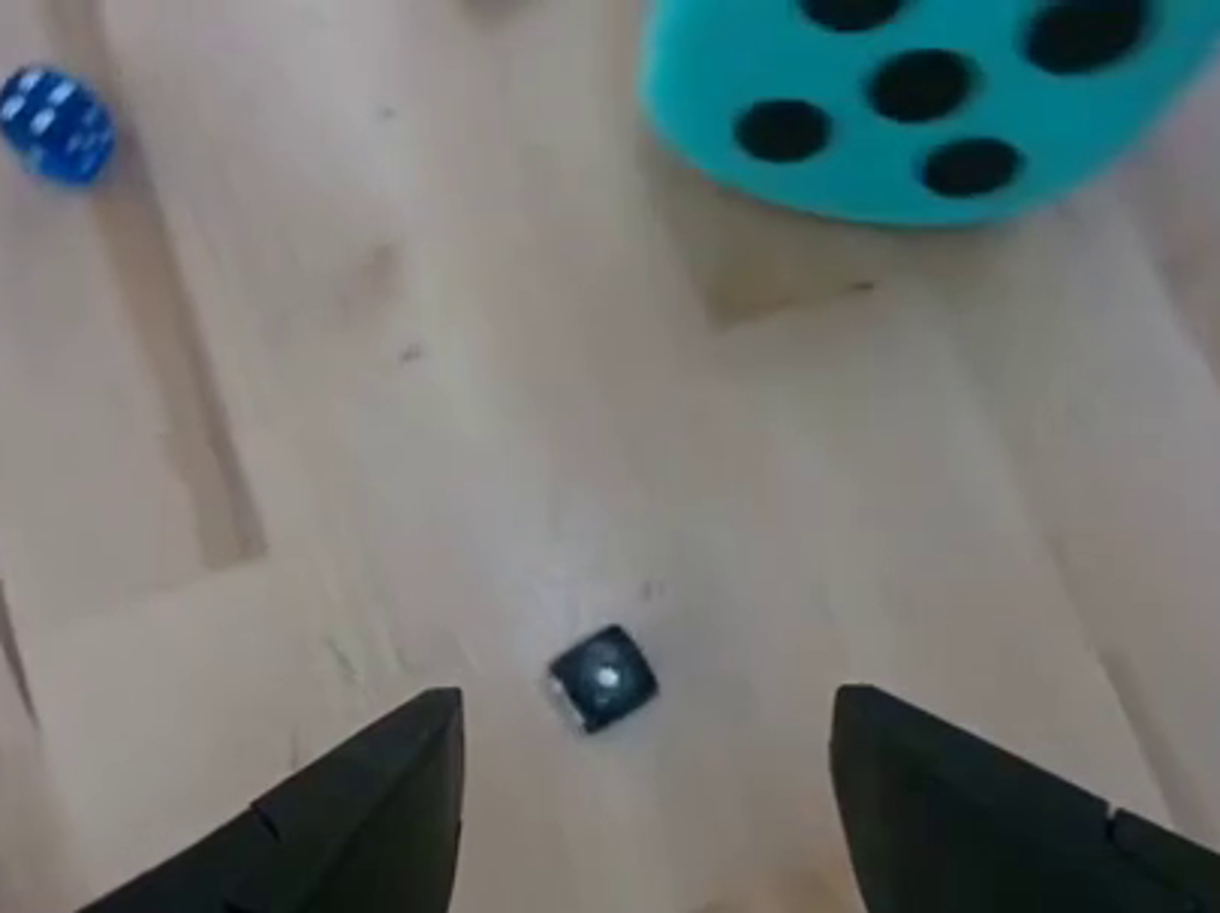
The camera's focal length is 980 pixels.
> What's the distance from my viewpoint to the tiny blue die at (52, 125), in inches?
6.7 in
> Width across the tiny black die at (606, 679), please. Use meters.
0.015 m
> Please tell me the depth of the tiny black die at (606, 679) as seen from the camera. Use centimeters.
16.0 cm
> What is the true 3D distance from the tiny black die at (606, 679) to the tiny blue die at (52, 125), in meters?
0.136 m
